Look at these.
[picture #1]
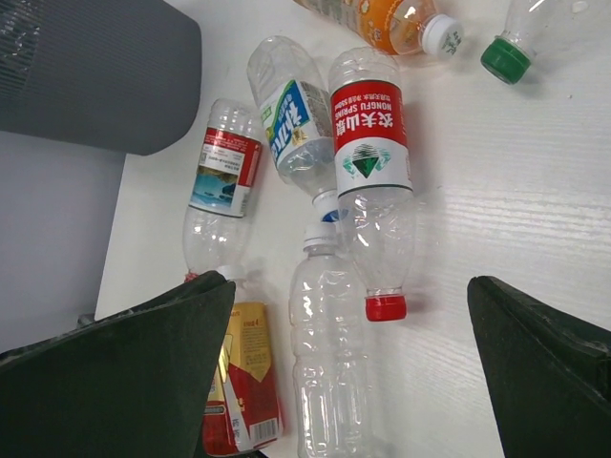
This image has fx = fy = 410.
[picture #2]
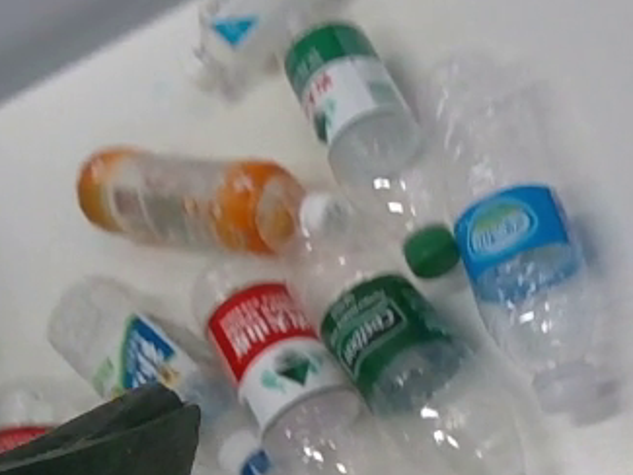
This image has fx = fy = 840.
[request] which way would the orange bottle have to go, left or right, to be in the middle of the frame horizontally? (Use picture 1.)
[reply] Left.
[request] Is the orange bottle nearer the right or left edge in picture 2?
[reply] Left.
